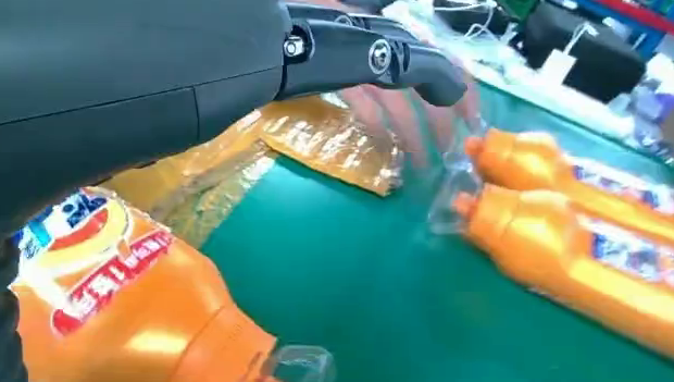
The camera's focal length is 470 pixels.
- larger camera distance the point at x=639, y=290 or the point at x=478, y=255: point at x=478, y=255
- larger camera distance the point at x=626, y=336 or the point at x=237, y=284: point at x=626, y=336
- distance from camera to the point at x=436, y=221 (metres): 0.41
- the point at x=626, y=336 distance from the point at x=436, y=221 (metres): 0.18
